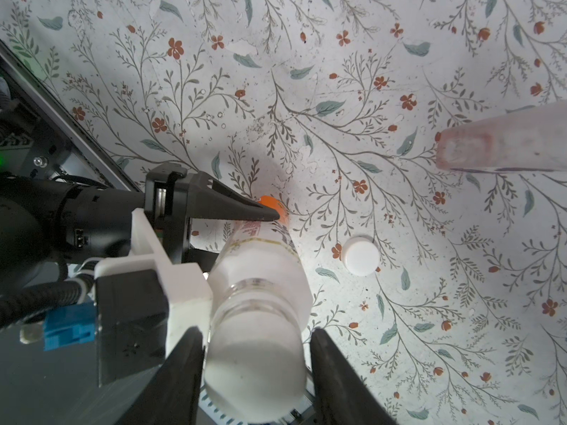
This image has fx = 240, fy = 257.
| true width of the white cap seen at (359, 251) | 4.3 cm |
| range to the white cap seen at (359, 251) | 26.4 cm |
